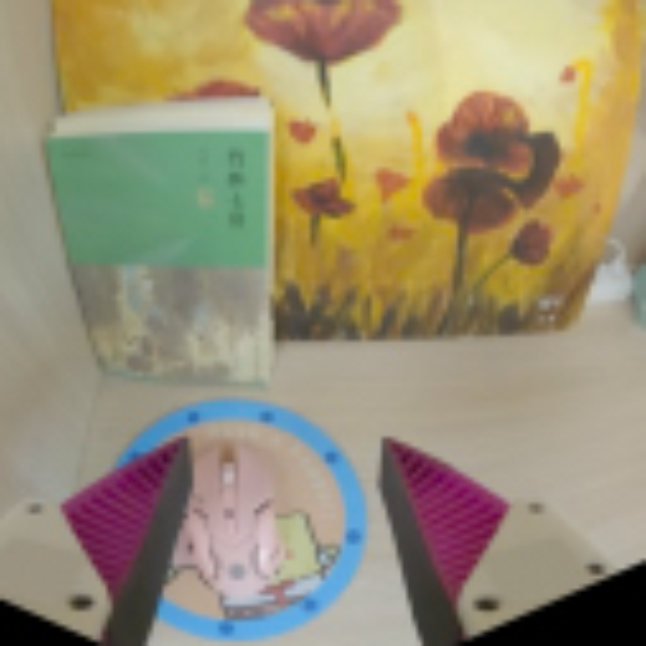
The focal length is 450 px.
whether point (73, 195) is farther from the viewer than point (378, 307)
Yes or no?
No
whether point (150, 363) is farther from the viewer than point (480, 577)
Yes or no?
Yes
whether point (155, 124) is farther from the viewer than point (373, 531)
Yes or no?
No
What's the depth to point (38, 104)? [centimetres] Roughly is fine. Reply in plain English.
Depth: 24 cm.
